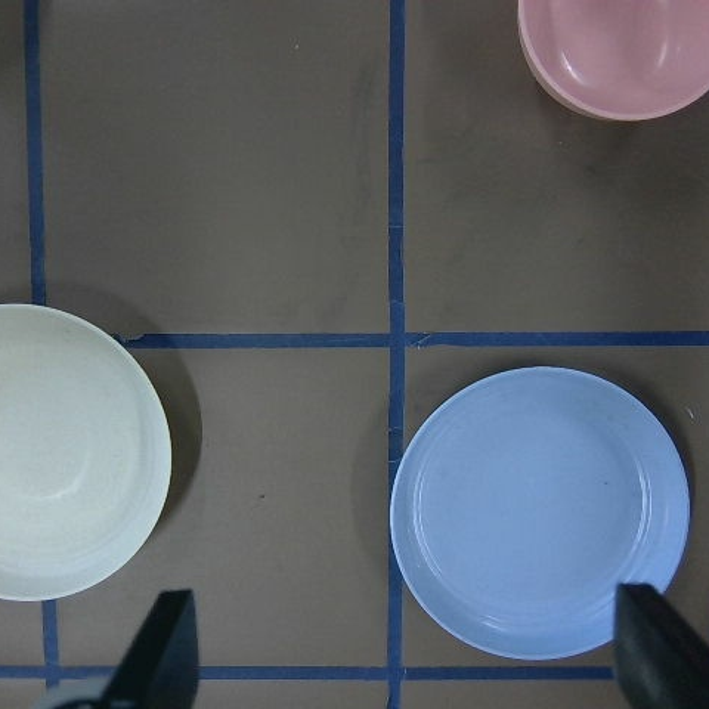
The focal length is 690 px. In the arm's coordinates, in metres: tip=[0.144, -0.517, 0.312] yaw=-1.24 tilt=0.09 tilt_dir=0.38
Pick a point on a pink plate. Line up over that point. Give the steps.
Pink plate: pixel (621, 59)
Going straight down, the gripper lands at: (371, 428)
Offset right in the image ≈ 0.171 m
Offset up in the image ≈ 0.243 m
Image right, in the arm's axes = (cos(yaw), sin(yaw)) = (cos(-1.24), sin(-1.24)) = (0.325, -0.946)
Image up, in the arm's axes = (-sin(yaw), cos(yaw)) = (0.946, 0.325)
Move = offset right × image right + offset up × image up = 0.171 × (0.325, -0.946) + 0.243 × (0.946, 0.325) = (0.285, -0.083) m
New position = tip + move = (0.144, -0.517) + (0.285, -0.083) = (0.429, -0.600) m
Distance to move = √(0.285² + (-0.083)²) = 0.297 m
Lined up before the move (within 0.02 m)? 0.297 ≥ 0.02, so no
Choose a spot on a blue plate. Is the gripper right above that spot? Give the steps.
Blue plate: pixel (542, 491)
Going straight down, the gripper lands at: (371, 428)
Offset right in the image ≈ 0.119 m
Offset up in the image ≈ -0.047 m
Image right, in the arm's axes = (cos(yaw), sin(yaw)) = (cos(-1.24), sin(-1.24)) = (0.325, -0.946)
Image up, in the arm's axes = (-sin(yaw), cos(yaw)) = (0.946, 0.325)
Move = offset right × image right + offset up × image up = 0.119 × (0.325, -0.946) + (-0.047) × (0.946, 0.325) = (-0.006, -0.128) m
New position = tip + move = (0.144, -0.517) + (-0.006, -0.128) = (0.138, -0.645) m
Distance to move = √((-0.006)² + (-0.128)²) = 0.128 m
Lined up (within 0.02 m)? 0.128 ≥ 0.02, so no
